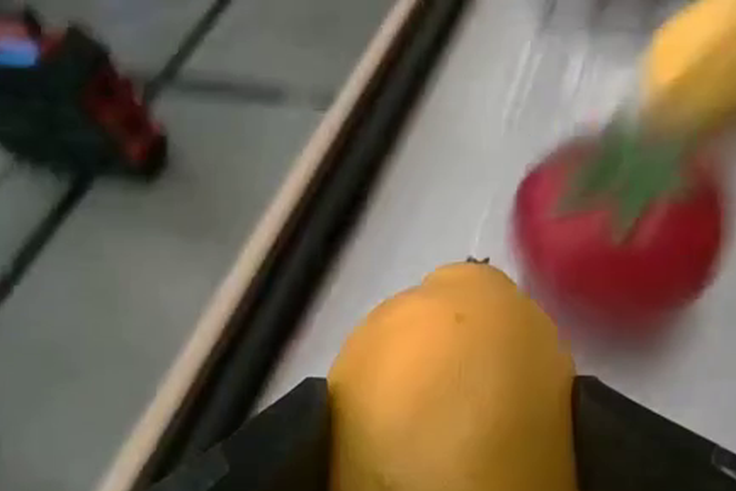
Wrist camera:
Determine whether the gripper is lined up with the red tomato at pixel (619, 279) to a tolerance of 0.04 meters. Answer yes or no. -> no
how far in front of the tool tip is the red tomato at pixel (619, 279), along the approach
Give it in m. Digits only. -> 0.05
